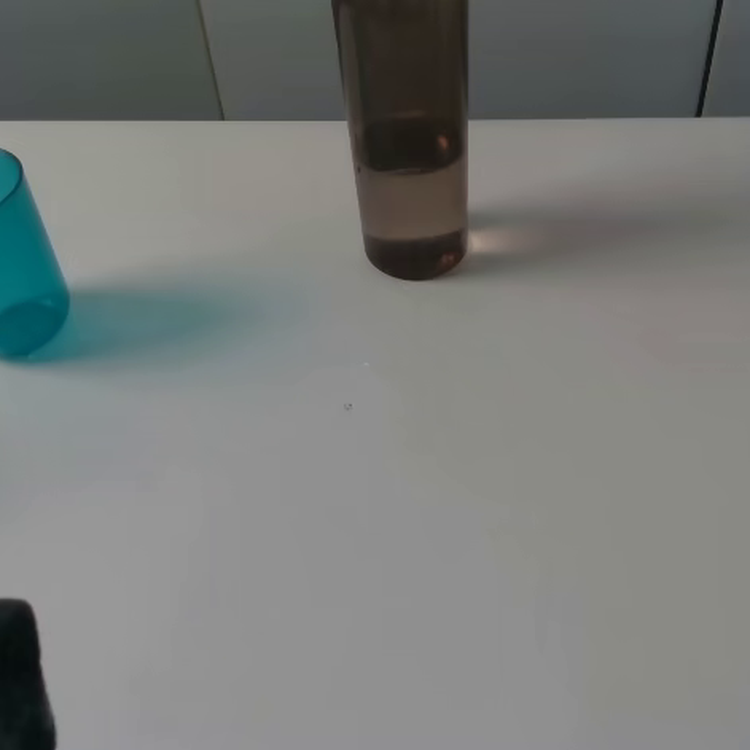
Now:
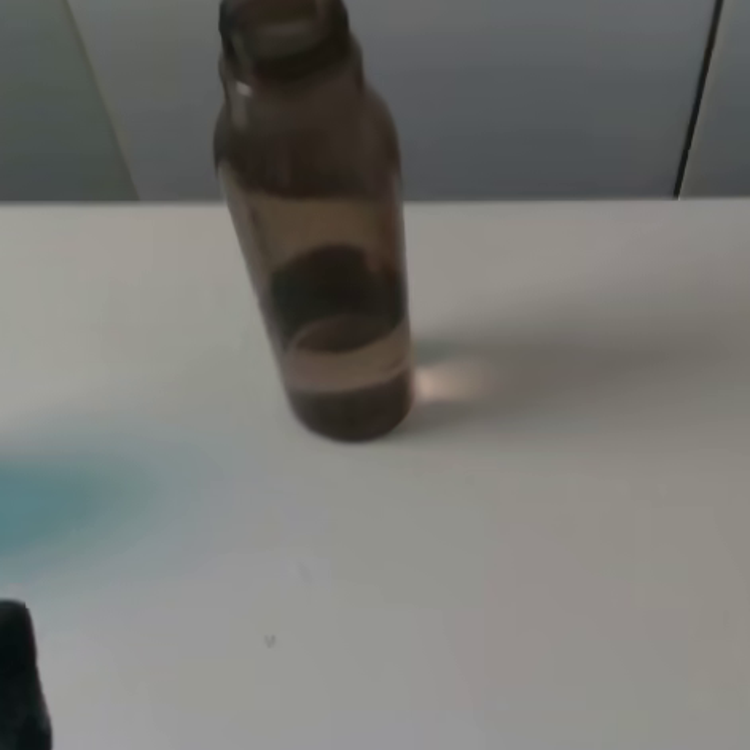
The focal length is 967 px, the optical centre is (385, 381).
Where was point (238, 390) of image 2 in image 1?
[324, 248]
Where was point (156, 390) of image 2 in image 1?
[259, 247]
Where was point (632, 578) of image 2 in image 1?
[647, 368]
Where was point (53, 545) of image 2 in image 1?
[179, 345]
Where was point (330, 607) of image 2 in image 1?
[400, 385]
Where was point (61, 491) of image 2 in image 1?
[184, 311]
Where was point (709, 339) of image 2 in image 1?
[713, 213]
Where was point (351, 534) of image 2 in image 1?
[417, 340]
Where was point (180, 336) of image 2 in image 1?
[277, 212]
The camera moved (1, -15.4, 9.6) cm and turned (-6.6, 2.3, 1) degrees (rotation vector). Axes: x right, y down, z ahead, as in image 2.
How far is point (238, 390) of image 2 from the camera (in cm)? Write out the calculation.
Same point in image 1: (324, 248)
Lens distortion: small
With the camera's turn undone = (324, 248) rotated by (6.6, -2.3, -1) degrees = (280, 133)
Disparity in y = 133 - 390 = -257 px
Pixels from centre = 133 - 381 = -248 px
Depth = (focal length × move down - pixels from centre × move ahead) / disparity = (967 × (-15.4) - (-248) × 9.6) / (-257) = (-14891.8 - (-2380.8)) / (-257) = -12511 / (-257) = 48.7 cm
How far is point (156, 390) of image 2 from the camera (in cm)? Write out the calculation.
Same point in image 1: (259, 247)
Lens distortion: small
With the camera's turn undone = (259, 247) rotated by (6.6, -2.3, -1) degrees = (212, 133)
Disparity in y = 133 - 390 = -257 px
Pixels from centre = 133 - 381 = -248 px
Depth = (focal length × move down - pixels from centre × move ahead) / disparity = (967 × (-15.4) - (-248) × 9.6) / (-257) = (-14891.8 - (-2380.8)) / (-257) = -12511 / (-257) = 48.7 cm
